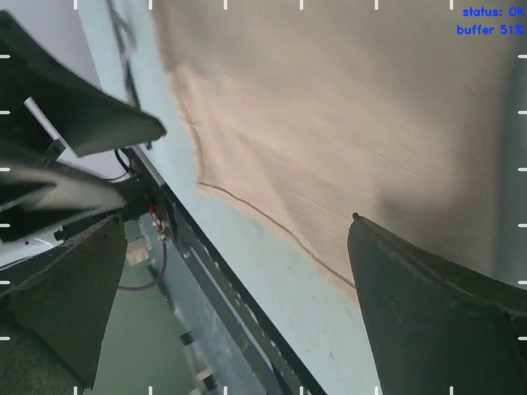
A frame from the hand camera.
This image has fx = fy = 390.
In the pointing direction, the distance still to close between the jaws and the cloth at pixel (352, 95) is 3 cm.
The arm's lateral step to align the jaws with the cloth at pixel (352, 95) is 4 cm right.
